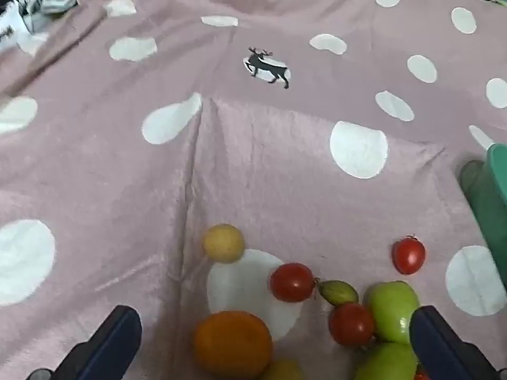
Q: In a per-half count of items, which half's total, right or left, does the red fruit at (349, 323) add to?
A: right
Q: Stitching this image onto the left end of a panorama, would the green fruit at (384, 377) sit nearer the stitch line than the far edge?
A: yes
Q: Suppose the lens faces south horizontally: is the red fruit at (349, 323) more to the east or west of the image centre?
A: west
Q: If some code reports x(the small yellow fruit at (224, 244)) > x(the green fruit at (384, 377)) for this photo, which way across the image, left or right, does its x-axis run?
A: left
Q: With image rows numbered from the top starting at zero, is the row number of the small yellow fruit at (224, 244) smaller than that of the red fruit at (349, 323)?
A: yes
